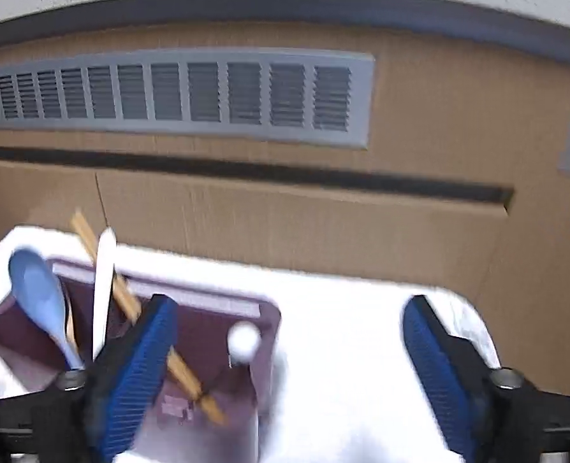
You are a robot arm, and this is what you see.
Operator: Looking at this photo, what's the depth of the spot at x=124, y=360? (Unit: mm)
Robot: 85
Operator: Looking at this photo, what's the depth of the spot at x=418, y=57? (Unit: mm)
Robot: 280
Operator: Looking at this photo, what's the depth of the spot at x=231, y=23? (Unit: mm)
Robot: 290
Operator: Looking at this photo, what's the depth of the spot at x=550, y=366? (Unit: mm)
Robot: 464
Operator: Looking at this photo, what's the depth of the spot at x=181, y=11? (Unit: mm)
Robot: 289
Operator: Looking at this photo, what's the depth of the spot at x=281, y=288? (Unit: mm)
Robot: 399
